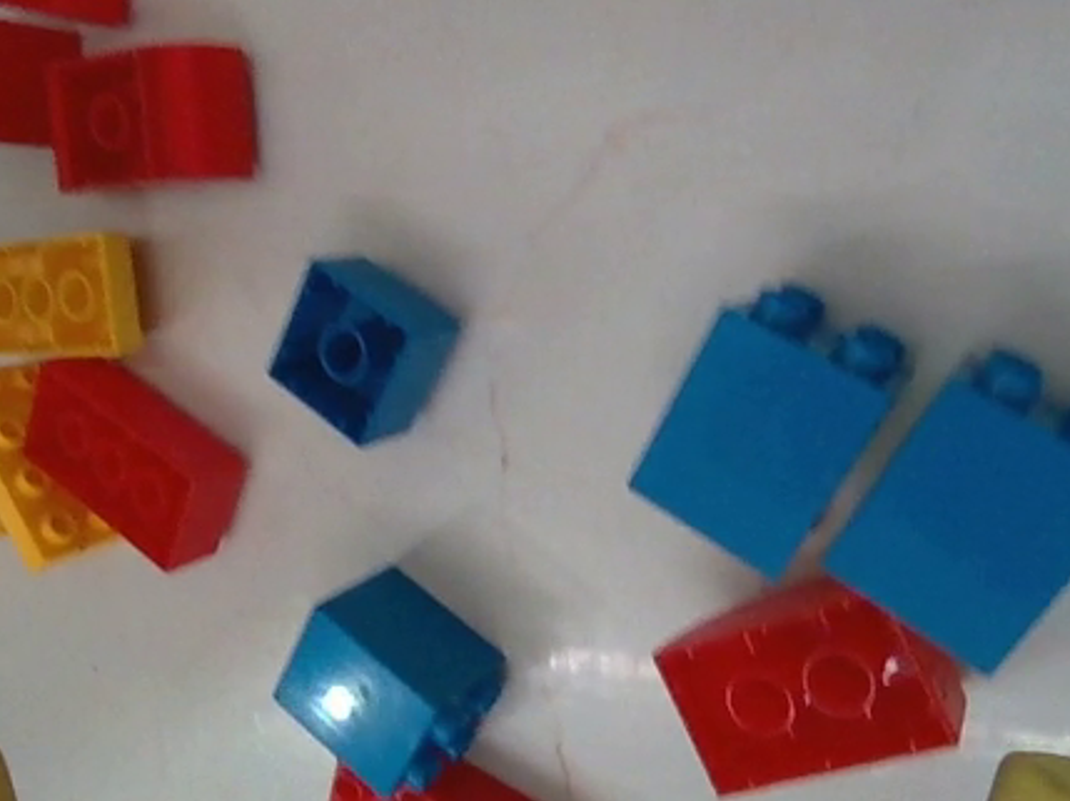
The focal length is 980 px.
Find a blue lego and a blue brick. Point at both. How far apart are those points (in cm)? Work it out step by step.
Blue lego: at (1003, 490), depth: about 15.0 cm
Blue brick: at (367, 345), depth: about 21.6 cm
Offset in the image plane: about 11.0 cm
Depth offset = 21.6 - 15.0 = 6.6 cm
Distance = sqrt(offset in the image plane^2 + depth offset^2) = sqrt(11.0^2 + 6.6^2) = 12.8 cm
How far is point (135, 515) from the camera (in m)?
0.266
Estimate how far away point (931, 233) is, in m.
0.176
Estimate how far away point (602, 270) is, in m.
0.209
